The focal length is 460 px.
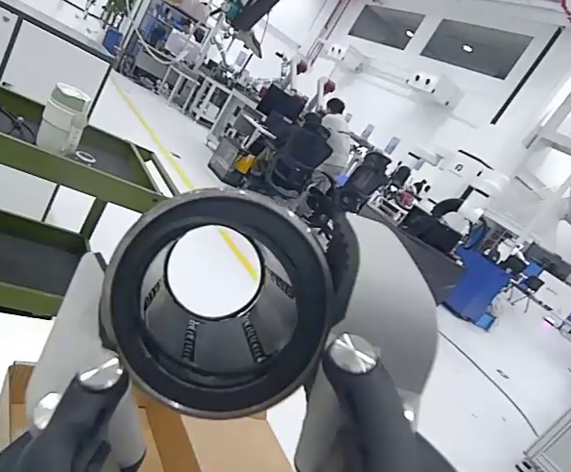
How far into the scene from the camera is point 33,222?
48.00 inches

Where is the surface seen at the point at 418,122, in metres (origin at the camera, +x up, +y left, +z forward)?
(1.930, -2.242, 8.202)

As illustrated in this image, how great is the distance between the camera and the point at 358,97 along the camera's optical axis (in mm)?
8585

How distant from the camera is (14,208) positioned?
6.313 ft

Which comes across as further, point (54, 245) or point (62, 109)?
point (54, 245)

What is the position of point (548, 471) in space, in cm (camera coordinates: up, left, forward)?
(-137.1, -152.8, 269.9)

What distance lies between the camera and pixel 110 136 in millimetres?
1172

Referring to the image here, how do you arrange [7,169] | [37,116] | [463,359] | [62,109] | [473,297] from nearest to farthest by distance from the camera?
[62,109], [37,116], [7,169], [463,359], [473,297]

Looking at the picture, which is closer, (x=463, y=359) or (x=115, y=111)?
(x=463, y=359)

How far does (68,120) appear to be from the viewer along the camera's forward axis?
3.063 feet

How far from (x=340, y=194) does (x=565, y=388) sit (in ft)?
11.438

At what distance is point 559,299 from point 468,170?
506.2 cm

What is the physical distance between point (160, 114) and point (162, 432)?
5628mm

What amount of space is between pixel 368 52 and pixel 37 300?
27.673 ft

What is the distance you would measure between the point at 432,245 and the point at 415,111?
4680 millimetres

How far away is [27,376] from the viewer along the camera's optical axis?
528 millimetres

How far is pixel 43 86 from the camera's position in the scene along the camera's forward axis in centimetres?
165.4

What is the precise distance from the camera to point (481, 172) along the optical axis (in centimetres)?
426.1

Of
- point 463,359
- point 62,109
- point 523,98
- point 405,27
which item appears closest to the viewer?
point 62,109

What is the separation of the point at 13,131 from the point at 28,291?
351mm

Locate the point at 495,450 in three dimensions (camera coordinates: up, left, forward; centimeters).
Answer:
(-131.8, -128.3, 285.4)

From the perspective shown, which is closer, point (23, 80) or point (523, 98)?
point (23, 80)

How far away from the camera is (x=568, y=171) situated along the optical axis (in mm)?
7407
